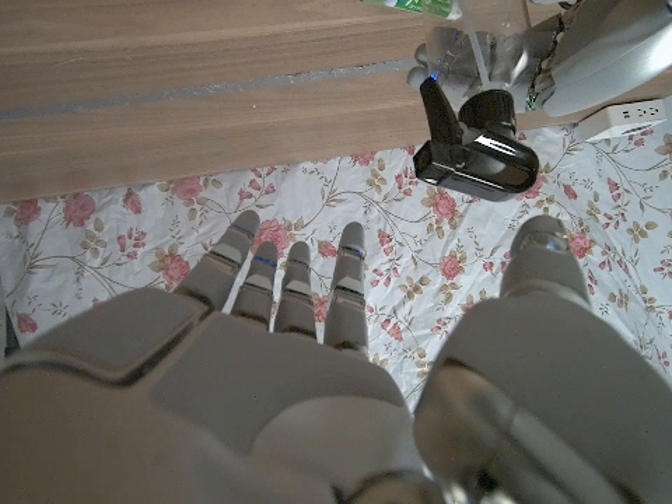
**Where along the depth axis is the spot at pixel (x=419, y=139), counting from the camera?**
Estimated at 65.6 centimetres.

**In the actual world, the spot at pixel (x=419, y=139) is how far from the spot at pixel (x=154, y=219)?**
It comes to 56.0 centimetres.

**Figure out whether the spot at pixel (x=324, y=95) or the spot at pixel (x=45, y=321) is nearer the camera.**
Should be the spot at pixel (x=324, y=95).

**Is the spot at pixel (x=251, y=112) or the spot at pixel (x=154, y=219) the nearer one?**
The spot at pixel (x=251, y=112) sits closer.

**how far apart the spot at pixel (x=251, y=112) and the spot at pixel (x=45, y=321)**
I get 53.5 centimetres.

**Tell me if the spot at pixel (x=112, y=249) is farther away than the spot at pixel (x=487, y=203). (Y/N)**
N

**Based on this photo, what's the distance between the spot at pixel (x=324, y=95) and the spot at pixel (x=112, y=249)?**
Around 49.6 centimetres, point to point.

